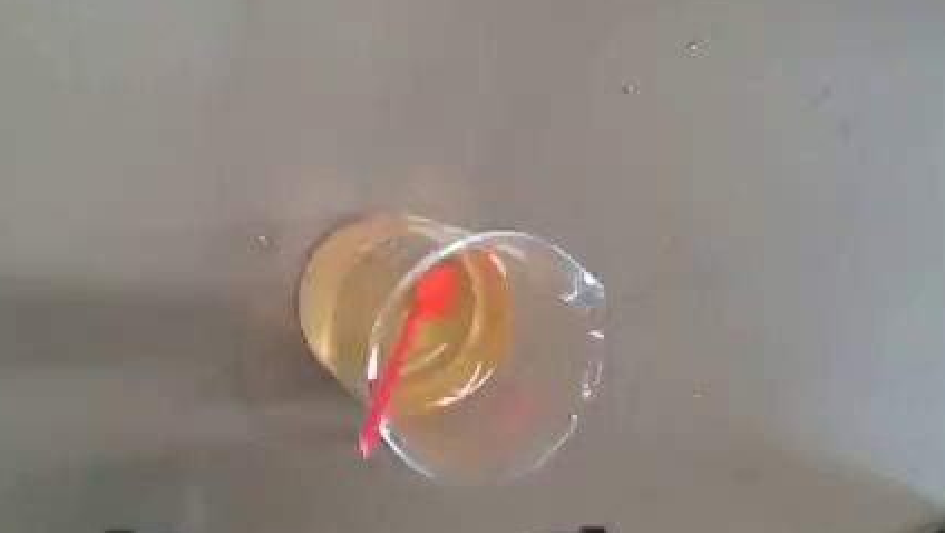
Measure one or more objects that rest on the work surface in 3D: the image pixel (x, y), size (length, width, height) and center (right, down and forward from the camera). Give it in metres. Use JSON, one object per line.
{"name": "clear glass cup", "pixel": [489, 386], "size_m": [0.078, 0.076, 0.091], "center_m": [-0.013, 0.022, 0.299]}

